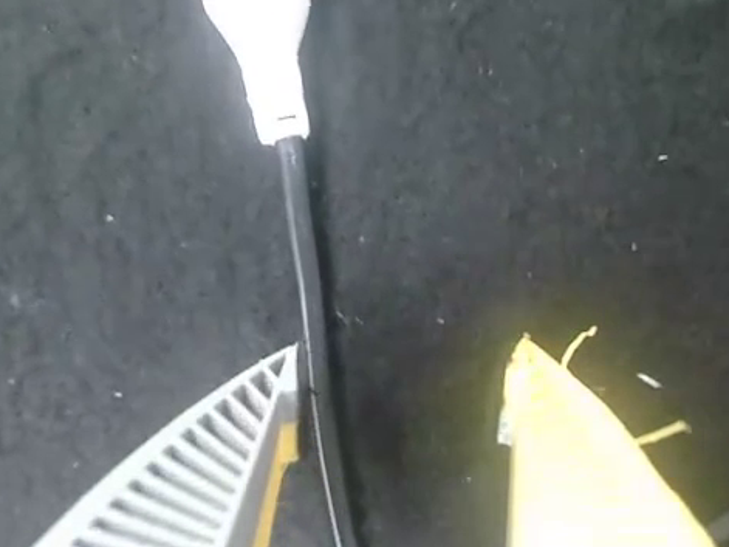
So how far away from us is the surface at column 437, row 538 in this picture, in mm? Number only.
136
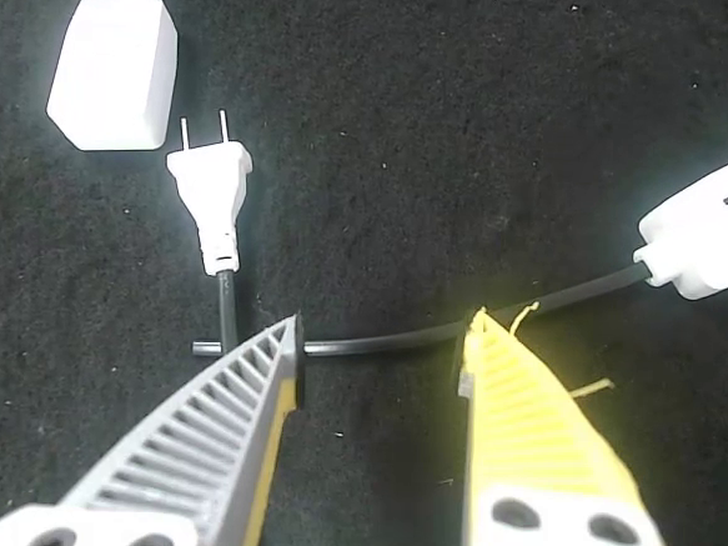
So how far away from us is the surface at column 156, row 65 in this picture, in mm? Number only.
187
